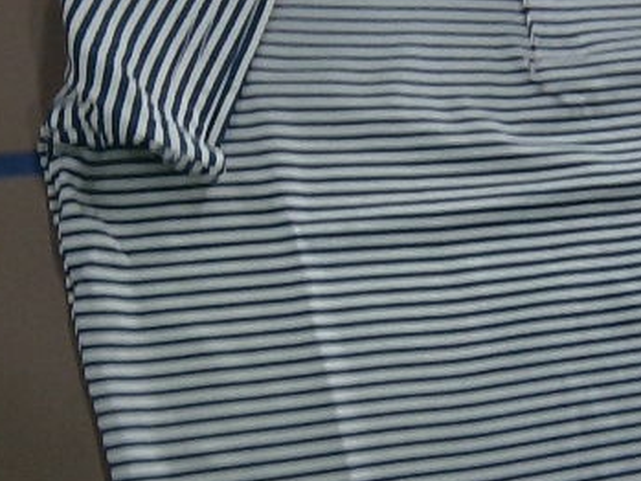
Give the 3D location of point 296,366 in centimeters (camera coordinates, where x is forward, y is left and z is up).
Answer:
(32.0, 0.9, -4.7)

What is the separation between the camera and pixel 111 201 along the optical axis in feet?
1.071

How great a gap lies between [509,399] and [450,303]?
4.4 centimetres

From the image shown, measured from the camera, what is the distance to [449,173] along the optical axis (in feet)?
1.172

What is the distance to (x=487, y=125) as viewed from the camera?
1.201ft

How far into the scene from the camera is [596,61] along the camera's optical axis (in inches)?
15.19

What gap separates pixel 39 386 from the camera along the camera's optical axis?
0.990 ft

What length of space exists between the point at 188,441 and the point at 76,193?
3.99 inches

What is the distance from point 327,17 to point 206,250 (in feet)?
0.381

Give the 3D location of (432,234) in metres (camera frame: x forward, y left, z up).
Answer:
(0.346, -0.046, 0.003)

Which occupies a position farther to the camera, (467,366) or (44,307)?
(467,366)

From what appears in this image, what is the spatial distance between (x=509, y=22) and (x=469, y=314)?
0.137m

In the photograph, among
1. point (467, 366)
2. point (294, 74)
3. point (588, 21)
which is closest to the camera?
point (467, 366)

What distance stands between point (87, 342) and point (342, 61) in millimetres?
155

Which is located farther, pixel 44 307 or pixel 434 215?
pixel 434 215

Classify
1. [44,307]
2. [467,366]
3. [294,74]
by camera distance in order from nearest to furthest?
1. [44,307]
2. [467,366]
3. [294,74]

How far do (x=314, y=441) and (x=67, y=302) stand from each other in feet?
0.340

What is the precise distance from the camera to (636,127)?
0.381 meters

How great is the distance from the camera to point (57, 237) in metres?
0.319

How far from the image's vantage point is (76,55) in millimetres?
330

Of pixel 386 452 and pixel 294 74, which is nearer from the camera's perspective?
pixel 386 452

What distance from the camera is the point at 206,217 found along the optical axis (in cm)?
33.2

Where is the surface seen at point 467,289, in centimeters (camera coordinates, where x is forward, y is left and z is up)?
(34.3, -5.9, -2.0)
